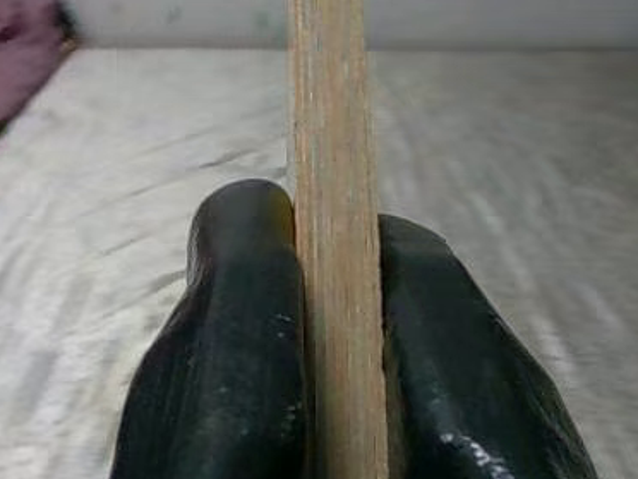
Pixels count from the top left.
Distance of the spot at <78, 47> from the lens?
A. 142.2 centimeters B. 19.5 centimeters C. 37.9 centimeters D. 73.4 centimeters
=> A. 142.2 centimeters
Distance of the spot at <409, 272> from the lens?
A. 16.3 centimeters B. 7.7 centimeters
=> B. 7.7 centimeters
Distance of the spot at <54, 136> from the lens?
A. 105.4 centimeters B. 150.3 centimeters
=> A. 105.4 centimeters
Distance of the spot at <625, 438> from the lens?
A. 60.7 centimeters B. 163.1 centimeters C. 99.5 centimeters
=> A. 60.7 centimeters
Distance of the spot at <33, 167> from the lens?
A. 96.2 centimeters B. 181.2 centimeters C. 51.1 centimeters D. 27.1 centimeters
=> A. 96.2 centimeters
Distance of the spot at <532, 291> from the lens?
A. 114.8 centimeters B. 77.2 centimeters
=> B. 77.2 centimeters
